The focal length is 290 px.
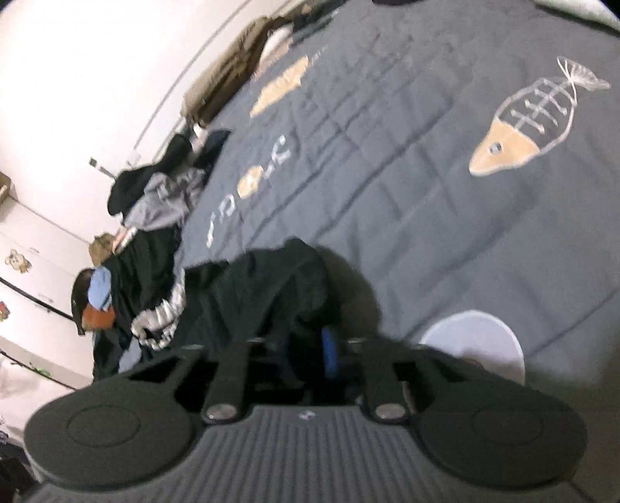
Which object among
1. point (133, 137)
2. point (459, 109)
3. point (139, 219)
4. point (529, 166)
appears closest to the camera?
point (529, 166)

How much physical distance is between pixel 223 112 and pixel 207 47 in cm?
54.7

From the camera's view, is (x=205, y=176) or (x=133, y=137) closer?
(x=205, y=176)

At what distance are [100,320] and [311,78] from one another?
786mm

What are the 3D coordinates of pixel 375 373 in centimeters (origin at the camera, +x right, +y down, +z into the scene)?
(1.9, 3.0, 7.2)

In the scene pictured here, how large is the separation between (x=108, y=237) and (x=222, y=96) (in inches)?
32.70

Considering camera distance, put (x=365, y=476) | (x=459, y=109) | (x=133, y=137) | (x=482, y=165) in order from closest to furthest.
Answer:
(x=365, y=476), (x=482, y=165), (x=459, y=109), (x=133, y=137)

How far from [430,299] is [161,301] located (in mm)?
473

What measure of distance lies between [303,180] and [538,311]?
0.27 meters

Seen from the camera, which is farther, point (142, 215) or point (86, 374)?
point (86, 374)

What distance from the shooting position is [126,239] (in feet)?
2.12

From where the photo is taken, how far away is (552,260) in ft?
0.33

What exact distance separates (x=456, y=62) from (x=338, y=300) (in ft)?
0.82

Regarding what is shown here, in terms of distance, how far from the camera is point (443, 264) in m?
0.15

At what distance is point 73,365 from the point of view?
4.856 feet

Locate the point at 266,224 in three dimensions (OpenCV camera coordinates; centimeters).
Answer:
(-4.5, -4.2, 33.6)

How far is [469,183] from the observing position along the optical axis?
0.512 ft

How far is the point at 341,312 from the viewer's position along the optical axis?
0.19 metres

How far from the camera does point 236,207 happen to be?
42.3 centimetres

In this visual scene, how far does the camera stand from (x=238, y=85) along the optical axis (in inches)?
43.90

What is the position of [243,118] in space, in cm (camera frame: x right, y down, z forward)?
(-17.9, -40.8, 74.6)

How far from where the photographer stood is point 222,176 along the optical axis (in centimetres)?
57.9

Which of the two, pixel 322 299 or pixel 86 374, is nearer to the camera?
pixel 322 299
